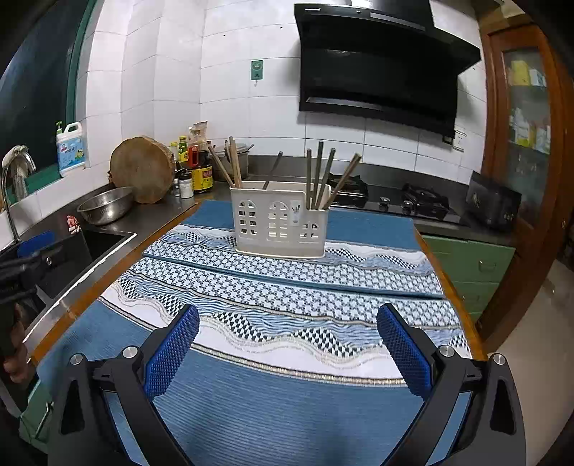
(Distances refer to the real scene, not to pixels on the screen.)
how far apart point (409, 394) and point (211, 275)

38.7 cm or so.

Which is closer: point (186, 126), point (217, 361)?

Point (217, 361) is closest.

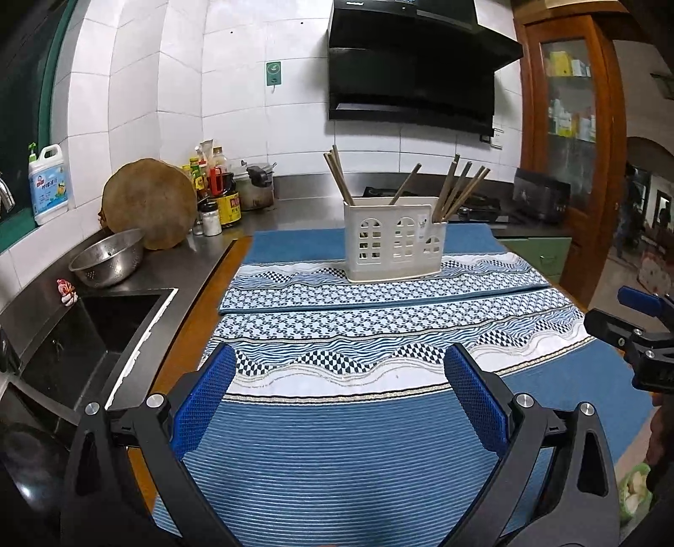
how far apart point (297, 488) and point (203, 70)

151.3 cm or so.

Which is closer: point (495, 399), point (203, 70)?

Point (495, 399) is closest.

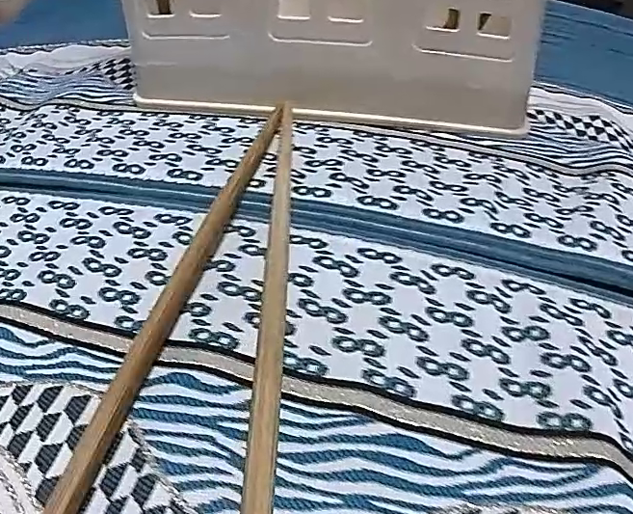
how far apart point (487, 200) and point (581, 491)

11.8 cm or so.

Which is closer: point (118, 132), point (581, 491)?

Point (581, 491) is closest.

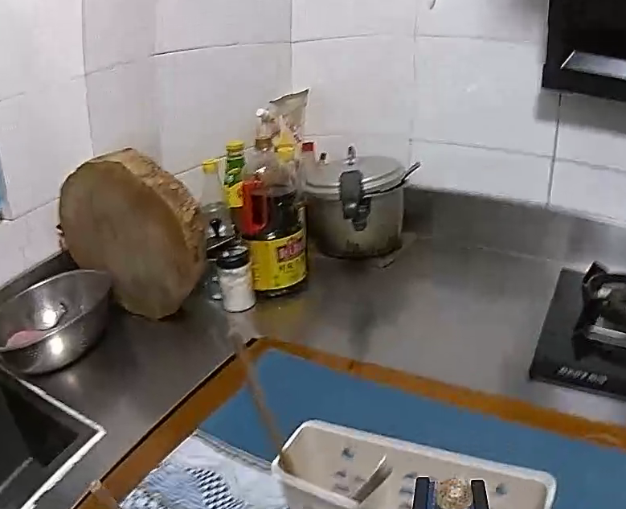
how far apart point (482, 238) and point (507, 273)

14.4 cm or so.

Which is closer: point (482, 238), point (332, 326)?

Point (332, 326) is closest.

